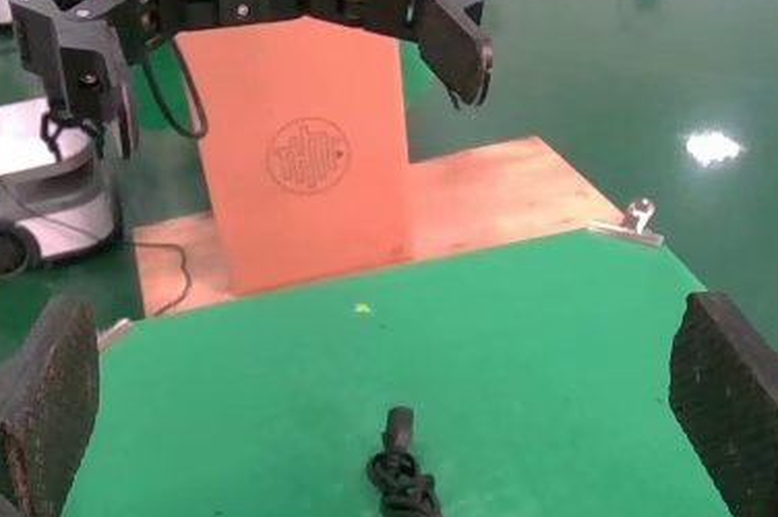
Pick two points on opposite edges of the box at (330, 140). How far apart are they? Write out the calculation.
Actual size ≈ 38.6 cm
Endpoints: (203, 166), (404, 126)
Apparent size = √((404 - 203)² + (166 - 126)²) = 205 px
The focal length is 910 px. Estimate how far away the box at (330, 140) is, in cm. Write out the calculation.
Depth = focal length × actual size / apparent size = 910 × 38.6 / 205 = 171.3 cm
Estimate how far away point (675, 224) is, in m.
1.921
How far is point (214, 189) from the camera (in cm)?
171.6
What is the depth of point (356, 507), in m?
0.669
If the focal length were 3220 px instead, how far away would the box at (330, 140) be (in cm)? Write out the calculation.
Depth = focal length × actual size / apparent size = 3220 × 38.6 / 205 = 606.3 cm
